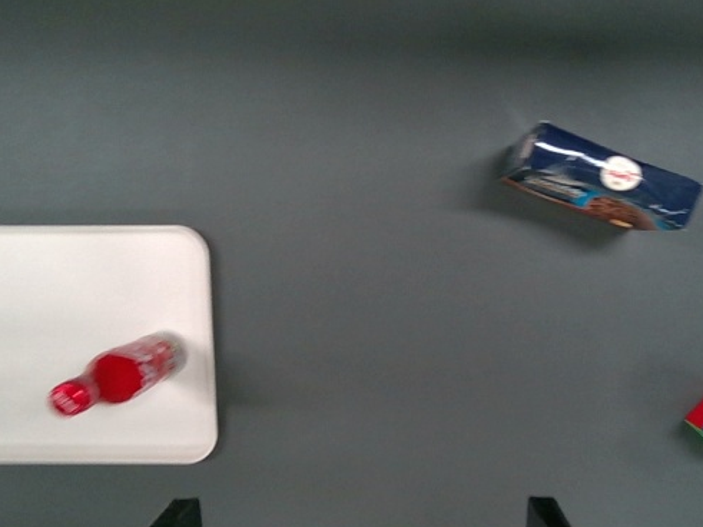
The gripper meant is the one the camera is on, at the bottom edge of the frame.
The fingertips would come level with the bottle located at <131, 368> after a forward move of 34.2 cm.
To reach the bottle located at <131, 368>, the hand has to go left.
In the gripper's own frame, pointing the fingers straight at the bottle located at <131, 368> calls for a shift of 23.1 cm left and 3.7 cm down.
